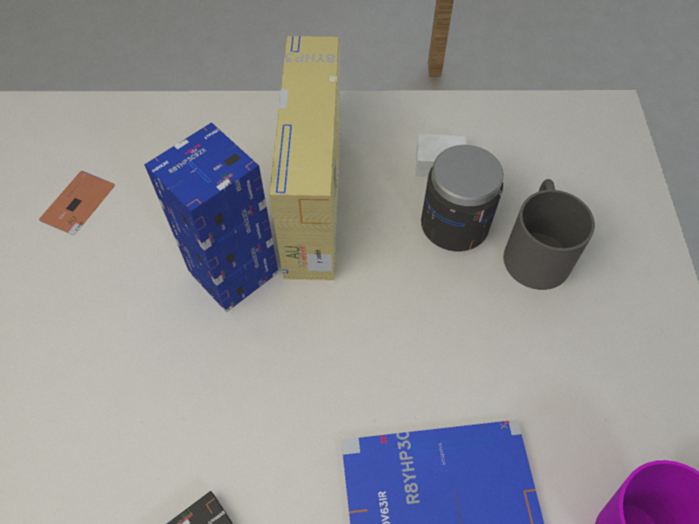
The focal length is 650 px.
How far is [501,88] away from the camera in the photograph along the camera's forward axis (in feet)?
6.694

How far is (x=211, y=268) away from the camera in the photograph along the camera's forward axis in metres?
0.645

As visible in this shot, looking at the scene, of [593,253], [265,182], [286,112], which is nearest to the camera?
[286,112]

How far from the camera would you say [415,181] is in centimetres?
82.6

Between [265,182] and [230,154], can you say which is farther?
[265,182]

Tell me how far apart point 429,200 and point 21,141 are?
549mm

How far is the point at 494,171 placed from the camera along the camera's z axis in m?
0.701

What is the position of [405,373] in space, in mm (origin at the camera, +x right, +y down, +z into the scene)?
(60, 119, 692)

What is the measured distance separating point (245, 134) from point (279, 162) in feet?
0.841

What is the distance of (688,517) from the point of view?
0.567 m

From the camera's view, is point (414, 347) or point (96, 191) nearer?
point (414, 347)

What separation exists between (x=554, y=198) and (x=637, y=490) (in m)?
0.310

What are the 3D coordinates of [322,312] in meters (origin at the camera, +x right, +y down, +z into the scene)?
(-0.030, 0.057, 0.729)

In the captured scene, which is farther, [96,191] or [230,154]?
[96,191]

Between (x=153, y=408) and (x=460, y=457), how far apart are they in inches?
12.48

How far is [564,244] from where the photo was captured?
76.5cm

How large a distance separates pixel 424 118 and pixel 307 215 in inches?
12.55

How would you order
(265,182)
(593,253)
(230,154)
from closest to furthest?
(230,154), (593,253), (265,182)

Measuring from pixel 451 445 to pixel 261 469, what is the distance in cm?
18.9

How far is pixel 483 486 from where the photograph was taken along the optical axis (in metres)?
0.621

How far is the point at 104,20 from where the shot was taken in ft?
7.226

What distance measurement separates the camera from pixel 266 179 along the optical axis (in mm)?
827

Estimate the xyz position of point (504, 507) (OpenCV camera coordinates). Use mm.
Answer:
(146, 232, 611)
